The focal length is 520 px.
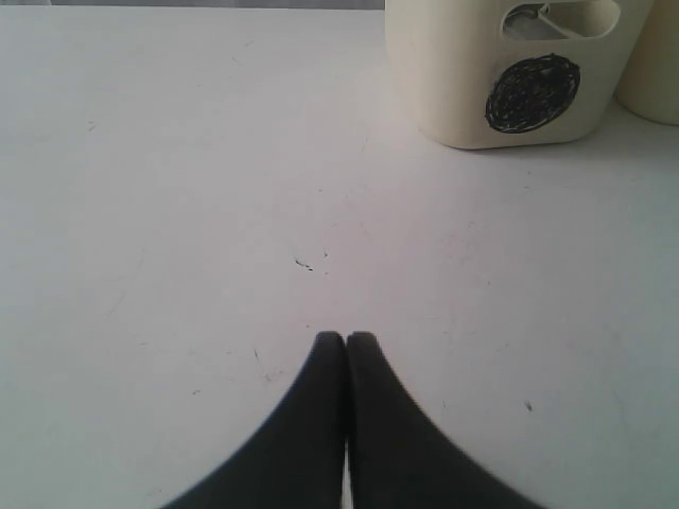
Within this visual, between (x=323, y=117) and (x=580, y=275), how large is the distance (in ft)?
0.84

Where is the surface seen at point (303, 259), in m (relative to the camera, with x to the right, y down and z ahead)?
(-0.021, 0.018, 0.330)

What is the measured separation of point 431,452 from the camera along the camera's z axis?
72mm

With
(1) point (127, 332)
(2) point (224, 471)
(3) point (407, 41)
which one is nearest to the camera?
(2) point (224, 471)

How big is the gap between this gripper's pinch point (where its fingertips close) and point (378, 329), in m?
0.17

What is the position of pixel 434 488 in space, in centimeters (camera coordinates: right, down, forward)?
(1.1, 3.0, 6.2)

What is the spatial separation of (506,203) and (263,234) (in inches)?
6.82

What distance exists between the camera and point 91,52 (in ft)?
1.93

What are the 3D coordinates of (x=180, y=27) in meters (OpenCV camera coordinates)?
(-0.193, -0.251, 0.648)

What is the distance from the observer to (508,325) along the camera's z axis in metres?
0.29

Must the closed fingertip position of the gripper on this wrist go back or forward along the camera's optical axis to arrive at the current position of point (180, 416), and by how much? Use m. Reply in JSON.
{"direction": "forward", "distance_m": 0.130}

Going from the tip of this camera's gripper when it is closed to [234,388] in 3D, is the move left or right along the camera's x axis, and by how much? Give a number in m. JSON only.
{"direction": "left", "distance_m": 0.053}

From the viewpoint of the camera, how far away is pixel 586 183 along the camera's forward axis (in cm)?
39.0

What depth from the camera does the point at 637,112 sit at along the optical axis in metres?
0.45

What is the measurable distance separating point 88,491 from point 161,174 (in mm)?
241

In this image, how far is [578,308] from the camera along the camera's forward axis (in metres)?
0.30

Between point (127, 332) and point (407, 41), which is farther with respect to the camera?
point (407, 41)

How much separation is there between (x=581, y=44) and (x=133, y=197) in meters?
0.33

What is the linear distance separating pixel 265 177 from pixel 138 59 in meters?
0.28

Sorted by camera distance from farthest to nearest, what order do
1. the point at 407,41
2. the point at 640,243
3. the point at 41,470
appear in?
the point at 407,41 > the point at 640,243 > the point at 41,470

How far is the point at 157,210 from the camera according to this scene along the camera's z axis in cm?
37.1

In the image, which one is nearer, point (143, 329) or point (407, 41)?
point (143, 329)

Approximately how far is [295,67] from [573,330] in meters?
0.39

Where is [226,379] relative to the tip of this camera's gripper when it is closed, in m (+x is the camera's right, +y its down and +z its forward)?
(-0.058, 0.043, 0.145)

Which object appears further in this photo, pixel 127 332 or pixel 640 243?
pixel 640 243

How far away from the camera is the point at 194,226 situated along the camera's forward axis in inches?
14.05

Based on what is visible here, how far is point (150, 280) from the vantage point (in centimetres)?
31.9
